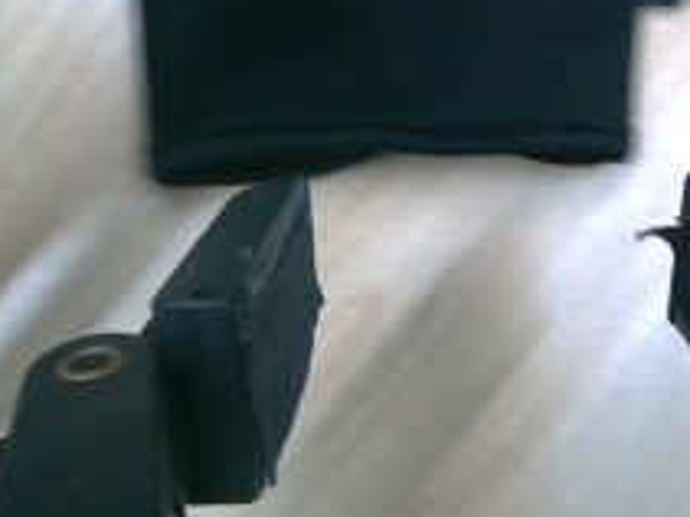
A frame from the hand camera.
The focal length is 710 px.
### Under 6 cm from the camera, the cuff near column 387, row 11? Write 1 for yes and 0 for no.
0

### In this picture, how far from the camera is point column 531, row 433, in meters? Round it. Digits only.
0.13

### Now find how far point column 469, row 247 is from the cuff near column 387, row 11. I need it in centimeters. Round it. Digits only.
5

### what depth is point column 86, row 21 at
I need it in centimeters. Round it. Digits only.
14

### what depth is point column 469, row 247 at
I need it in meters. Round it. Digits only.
0.14

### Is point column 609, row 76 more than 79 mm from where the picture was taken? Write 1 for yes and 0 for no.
1

